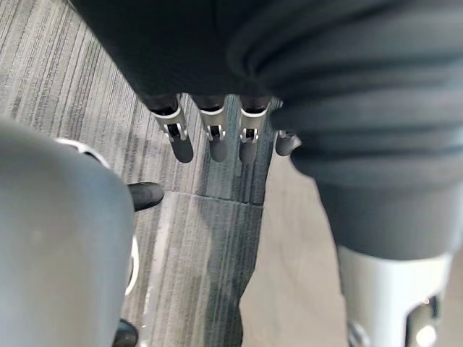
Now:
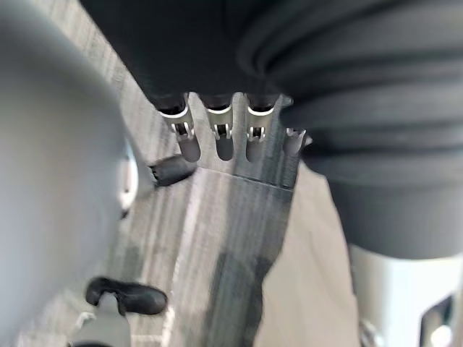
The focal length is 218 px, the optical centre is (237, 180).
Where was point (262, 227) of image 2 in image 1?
[235, 245]
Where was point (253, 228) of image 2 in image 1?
[226, 247]
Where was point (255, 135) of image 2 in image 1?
moved
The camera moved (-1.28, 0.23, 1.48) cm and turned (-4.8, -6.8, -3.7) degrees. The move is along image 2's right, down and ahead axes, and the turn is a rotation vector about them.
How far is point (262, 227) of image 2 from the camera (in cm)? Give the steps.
Match in image 1: (235, 245)
Lens distortion: small
Corrected for the turn = (235, 245) rotated by (4.8, 6.8, 3.7) degrees = (257, 226)
Shift in x = 257 - 262 = -5 px, too small to triangulate
Depth by eye ≈ 65.4 cm
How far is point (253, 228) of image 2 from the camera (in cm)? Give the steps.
Match in image 1: (226, 247)
Lens distortion: small
Corrected for the turn = (226, 247) rotated by (4.8, 6.8, 3.7) degrees = (248, 227)
Shift in x = 248 - 253 = -5 px, too small to triangulate
Depth by eye ≈ 64.8 cm
